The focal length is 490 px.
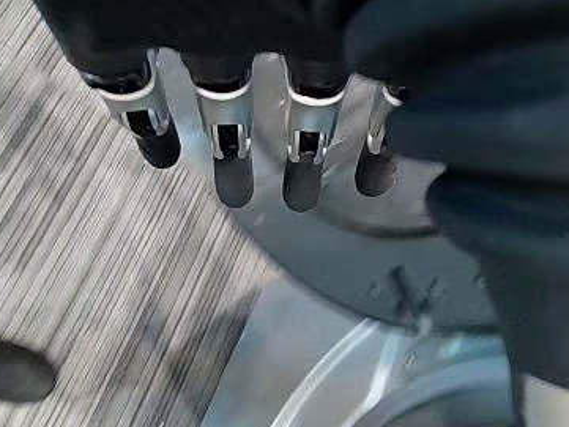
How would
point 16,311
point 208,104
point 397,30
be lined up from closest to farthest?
1. point 397,30
2. point 208,104
3. point 16,311

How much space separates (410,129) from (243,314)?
2.030ft

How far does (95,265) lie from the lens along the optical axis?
0.592 m

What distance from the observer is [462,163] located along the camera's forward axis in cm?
6.7

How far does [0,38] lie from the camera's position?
0.603 metres

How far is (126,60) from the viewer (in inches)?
3.88

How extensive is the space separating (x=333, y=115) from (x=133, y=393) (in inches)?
20.76

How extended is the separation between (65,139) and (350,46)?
606 mm

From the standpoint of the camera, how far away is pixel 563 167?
0.058 metres

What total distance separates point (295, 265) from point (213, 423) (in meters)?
0.352

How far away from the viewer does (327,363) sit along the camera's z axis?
0.417 m

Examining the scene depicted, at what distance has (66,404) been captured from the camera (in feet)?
1.776

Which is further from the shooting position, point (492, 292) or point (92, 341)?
point (92, 341)

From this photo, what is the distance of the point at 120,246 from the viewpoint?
61.2 centimetres

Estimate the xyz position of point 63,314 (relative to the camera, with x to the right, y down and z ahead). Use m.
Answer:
(-0.257, 0.118, 0.564)

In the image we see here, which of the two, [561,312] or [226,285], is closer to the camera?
[561,312]

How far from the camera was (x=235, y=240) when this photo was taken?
0.687 m

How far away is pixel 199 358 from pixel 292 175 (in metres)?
0.497

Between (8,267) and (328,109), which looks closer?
(328,109)

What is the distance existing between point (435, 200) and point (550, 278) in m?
0.020

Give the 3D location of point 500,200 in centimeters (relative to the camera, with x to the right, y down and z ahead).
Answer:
(2.9, -0.1, 6.7)

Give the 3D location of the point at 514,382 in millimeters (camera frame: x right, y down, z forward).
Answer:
(40, 30, 83)

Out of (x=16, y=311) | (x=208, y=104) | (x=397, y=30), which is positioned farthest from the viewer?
(x=16, y=311)
